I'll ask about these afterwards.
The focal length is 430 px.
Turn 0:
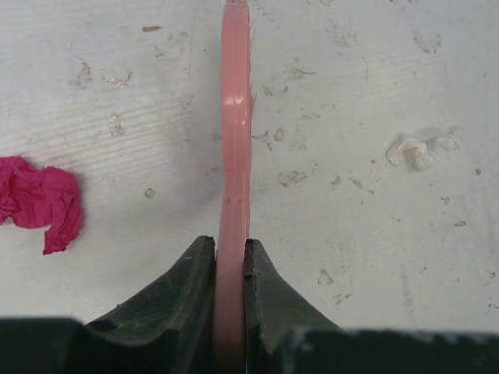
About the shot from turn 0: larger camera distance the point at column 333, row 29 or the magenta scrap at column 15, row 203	The point at column 333, row 29
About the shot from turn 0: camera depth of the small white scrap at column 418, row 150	330 millimeters
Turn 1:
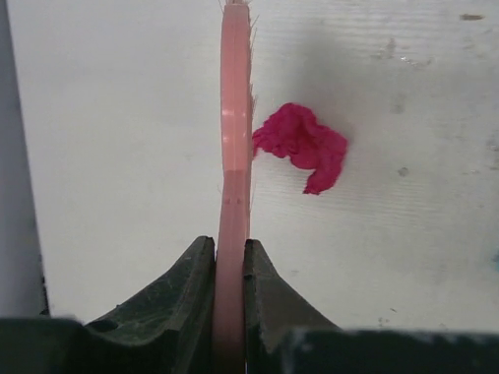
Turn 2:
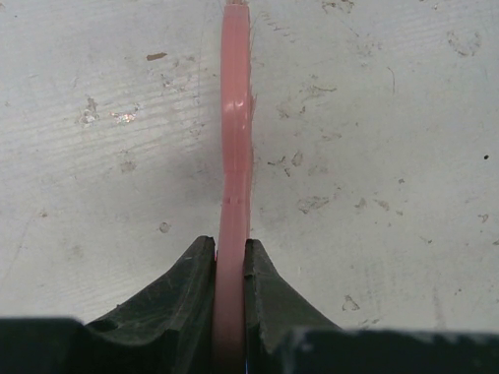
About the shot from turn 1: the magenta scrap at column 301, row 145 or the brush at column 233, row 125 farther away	The magenta scrap
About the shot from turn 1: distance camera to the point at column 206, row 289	101 millimeters
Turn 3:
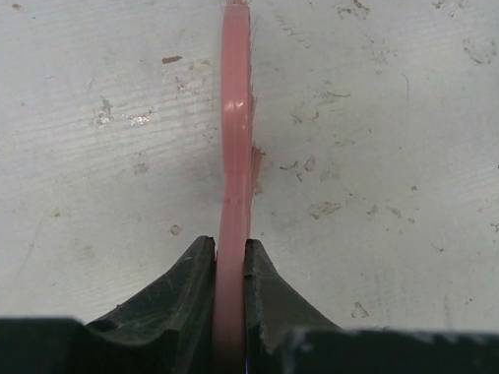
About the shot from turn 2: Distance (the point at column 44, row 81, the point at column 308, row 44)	169 millimeters
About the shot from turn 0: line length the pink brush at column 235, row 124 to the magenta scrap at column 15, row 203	177 millimeters
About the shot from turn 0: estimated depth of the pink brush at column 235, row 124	151 millimeters
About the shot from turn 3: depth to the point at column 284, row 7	276 millimeters
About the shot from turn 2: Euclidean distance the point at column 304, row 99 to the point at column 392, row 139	68 millimeters
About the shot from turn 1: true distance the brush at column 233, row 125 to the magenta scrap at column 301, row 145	178 millimeters
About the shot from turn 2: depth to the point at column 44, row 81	263 millimeters
